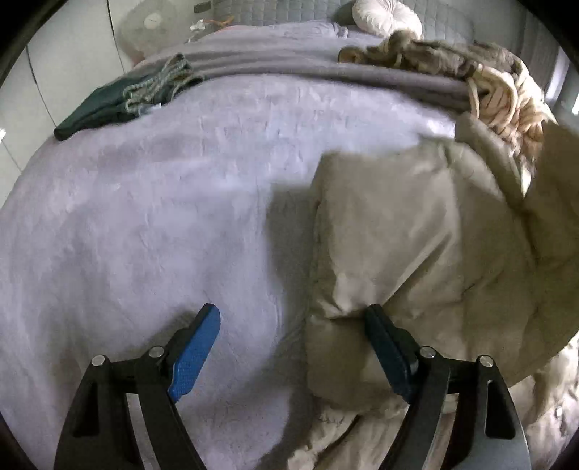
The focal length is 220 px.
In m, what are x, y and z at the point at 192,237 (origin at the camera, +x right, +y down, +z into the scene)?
(-0.072, -0.007, 0.153)

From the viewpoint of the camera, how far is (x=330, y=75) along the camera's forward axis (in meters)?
0.33

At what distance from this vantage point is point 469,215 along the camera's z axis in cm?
12.1

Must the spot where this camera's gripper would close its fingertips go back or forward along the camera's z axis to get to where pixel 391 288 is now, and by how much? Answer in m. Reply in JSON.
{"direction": "back", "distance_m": 0.022}

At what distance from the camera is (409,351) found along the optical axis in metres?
0.07

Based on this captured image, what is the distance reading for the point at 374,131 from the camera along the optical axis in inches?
9.07

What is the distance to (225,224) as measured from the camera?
16.0cm

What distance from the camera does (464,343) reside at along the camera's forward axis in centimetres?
8.6

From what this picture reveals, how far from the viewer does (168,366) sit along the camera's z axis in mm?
63

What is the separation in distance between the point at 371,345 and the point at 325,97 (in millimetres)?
328

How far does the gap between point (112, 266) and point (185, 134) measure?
0.562ft

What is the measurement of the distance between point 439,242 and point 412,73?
0.38m

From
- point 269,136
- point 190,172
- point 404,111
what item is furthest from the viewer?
point 404,111

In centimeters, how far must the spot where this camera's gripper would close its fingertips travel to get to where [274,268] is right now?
2.8

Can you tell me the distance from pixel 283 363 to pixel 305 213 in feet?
0.35

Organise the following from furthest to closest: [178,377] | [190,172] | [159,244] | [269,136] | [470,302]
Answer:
[269,136], [190,172], [159,244], [470,302], [178,377]

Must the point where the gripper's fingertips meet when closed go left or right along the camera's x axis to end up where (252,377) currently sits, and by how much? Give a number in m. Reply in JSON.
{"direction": "left", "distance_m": 0.022}

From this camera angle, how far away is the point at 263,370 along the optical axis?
0.12m

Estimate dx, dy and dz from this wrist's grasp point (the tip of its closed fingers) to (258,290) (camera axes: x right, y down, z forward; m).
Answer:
(-0.020, -0.007, 0.007)

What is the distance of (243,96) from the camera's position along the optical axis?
27.6 centimetres

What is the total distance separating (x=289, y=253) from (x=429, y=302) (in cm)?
9.4

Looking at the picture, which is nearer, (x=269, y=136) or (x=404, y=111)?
(x=269, y=136)

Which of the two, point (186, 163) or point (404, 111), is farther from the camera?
point (404, 111)

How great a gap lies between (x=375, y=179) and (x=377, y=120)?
171mm

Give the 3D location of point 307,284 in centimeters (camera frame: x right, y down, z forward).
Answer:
(1.0, 2.4, 14.1)

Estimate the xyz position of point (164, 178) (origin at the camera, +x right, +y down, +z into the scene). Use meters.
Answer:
(-0.120, -0.066, 0.182)
